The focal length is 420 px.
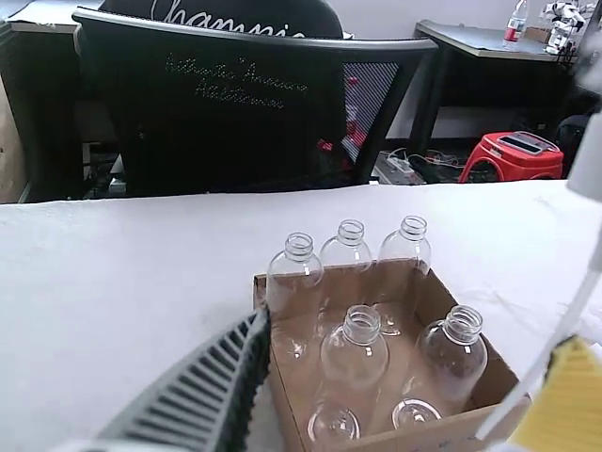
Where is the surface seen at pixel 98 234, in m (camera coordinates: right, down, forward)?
(-0.224, 0.007, 0.469)

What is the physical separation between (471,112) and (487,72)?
30.7cm

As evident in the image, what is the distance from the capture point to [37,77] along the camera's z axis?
145.5 cm

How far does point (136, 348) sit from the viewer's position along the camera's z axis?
13.84 inches

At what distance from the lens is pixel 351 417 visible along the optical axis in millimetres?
277

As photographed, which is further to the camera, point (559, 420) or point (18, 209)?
point (18, 209)

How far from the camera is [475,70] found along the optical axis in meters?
2.335

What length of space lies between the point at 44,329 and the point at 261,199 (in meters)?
0.284

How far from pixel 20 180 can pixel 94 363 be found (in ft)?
4.032

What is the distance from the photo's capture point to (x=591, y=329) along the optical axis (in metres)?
0.390

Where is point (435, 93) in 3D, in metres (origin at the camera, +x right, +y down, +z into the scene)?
(0.761, -0.757, 2.413)

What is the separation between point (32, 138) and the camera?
1394 mm

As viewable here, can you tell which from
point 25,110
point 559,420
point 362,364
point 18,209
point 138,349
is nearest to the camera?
point 559,420

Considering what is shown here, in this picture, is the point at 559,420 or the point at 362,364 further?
the point at 362,364

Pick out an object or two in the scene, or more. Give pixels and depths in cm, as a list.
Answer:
- black chair (235, 104): 64.6 cm
- box (477, 423): 26.4 cm
- bottles (354, 342): 23.5 cm

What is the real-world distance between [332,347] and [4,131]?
4.377ft

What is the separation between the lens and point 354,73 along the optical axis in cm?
64.0

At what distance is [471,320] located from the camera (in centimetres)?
24.8
